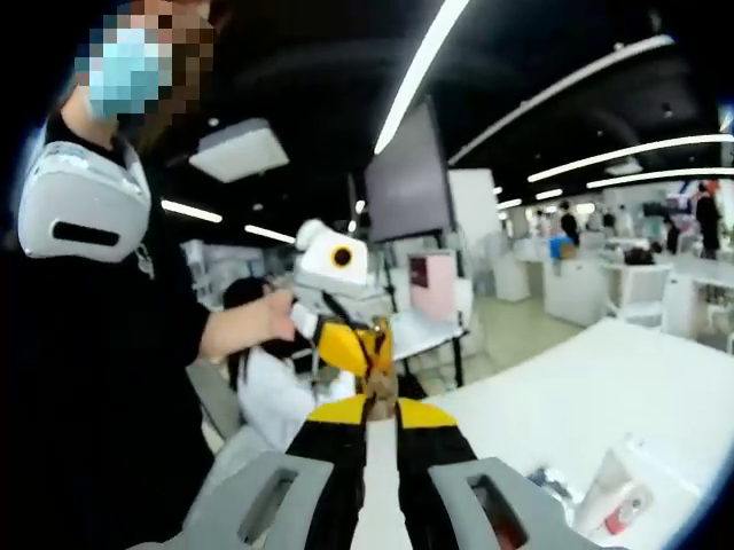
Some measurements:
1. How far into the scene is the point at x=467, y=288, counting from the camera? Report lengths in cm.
202.5 centimeters
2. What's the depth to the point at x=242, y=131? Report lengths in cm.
174.1 centimeters
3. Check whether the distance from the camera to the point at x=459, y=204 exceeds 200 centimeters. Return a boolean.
True
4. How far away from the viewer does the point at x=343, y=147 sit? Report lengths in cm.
302.2 centimeters
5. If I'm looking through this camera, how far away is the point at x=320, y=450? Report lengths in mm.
67 millimeters
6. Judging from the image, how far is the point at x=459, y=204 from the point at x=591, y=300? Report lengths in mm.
3028 millimeters
